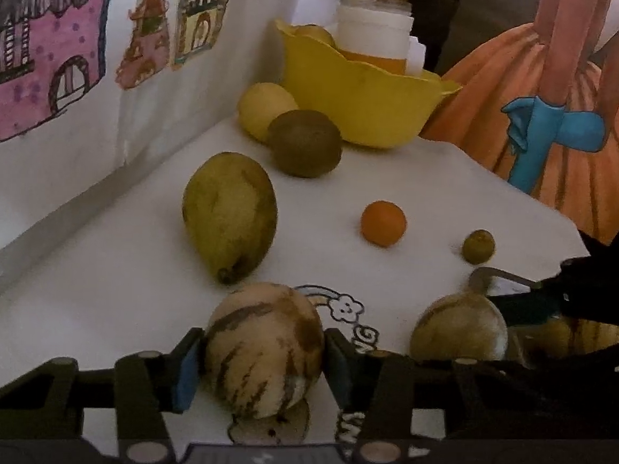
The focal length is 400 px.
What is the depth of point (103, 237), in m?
0.205
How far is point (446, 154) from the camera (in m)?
0.482
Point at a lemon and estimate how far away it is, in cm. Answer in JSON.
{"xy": [264, 103], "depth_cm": 33.3}
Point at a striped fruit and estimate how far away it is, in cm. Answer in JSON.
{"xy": [264, 332], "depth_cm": 13.0}
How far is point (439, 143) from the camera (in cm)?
51.0
